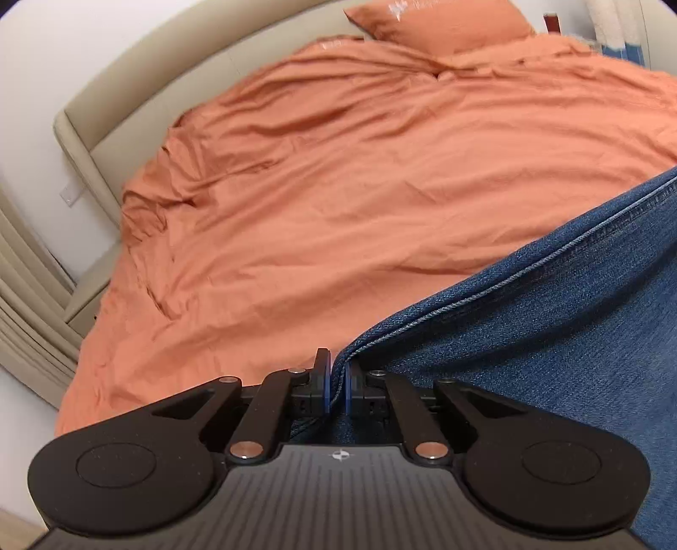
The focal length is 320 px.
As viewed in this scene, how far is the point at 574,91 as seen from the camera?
38.9 cm

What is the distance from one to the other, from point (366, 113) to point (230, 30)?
2.186 ft

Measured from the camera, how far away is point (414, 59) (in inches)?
25.80

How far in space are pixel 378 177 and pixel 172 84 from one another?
3.012 ft

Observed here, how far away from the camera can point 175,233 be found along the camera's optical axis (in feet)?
1.918

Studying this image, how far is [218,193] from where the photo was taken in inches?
23.94

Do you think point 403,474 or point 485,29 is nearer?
point 403,474

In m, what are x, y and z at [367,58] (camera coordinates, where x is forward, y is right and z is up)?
(0.658, 0.073, 0.576)

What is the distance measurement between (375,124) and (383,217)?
0.301 metres

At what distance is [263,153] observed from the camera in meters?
0.653

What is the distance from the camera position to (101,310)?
0.570 meters

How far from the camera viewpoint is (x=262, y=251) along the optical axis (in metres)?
0.405

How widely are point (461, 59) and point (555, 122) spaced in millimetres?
462

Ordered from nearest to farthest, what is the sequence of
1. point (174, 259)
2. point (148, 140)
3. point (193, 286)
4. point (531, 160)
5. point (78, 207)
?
point (531, 160) → point (193, 286) → point (174, 259) → point (148, 140) → point (78, 207)

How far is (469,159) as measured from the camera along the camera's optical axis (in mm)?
371

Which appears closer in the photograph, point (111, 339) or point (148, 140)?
point (111, 339)

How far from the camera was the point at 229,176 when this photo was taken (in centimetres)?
63.9

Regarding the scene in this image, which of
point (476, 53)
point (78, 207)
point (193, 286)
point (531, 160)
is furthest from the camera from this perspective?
point (78, 207)

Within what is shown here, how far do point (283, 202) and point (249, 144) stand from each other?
0.292m

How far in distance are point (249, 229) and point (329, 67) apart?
522mm

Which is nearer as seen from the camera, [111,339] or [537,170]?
[537,170]

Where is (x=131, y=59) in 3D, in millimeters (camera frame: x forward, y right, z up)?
(709, -735, 787)

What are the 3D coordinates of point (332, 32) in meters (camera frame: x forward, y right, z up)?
(0.823, -0.023, 0.850)
